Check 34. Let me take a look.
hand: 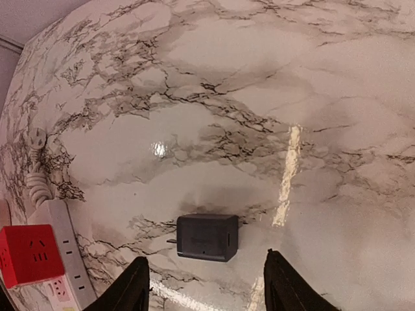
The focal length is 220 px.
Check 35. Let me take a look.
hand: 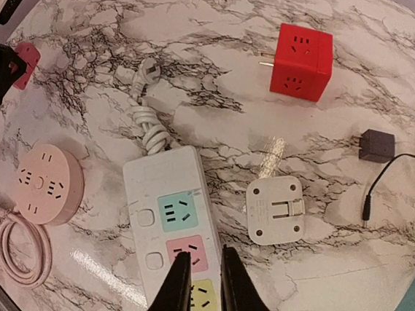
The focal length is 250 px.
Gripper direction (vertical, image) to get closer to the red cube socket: up.
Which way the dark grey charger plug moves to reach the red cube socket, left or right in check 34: left.
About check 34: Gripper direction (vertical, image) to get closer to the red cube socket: down.
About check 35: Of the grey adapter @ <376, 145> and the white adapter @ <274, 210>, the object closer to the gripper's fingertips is the white adapter.
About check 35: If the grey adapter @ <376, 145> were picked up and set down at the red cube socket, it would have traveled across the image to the left.
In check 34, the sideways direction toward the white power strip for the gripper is left.
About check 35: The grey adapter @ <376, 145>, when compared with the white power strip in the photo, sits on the right.
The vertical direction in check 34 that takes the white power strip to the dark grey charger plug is up.
